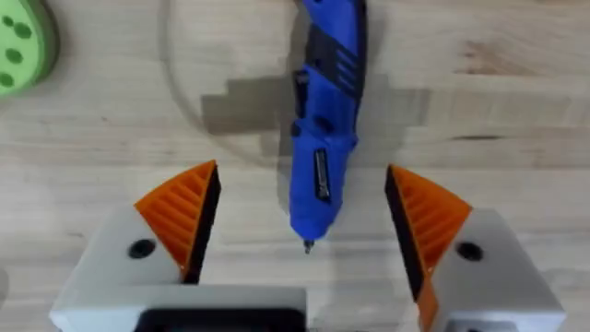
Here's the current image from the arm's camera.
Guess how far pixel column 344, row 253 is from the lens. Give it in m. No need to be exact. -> The camera is 0.37 m from pixel column 344, row 253.
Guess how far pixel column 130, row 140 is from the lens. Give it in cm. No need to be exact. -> That's 28 cm.
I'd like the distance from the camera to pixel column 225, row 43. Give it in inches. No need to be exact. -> 10 in or so.
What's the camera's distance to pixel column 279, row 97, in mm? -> 277 mm.
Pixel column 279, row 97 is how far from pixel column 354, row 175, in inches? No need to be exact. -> About 4 in, straight-line.
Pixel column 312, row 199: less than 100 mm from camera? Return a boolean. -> False
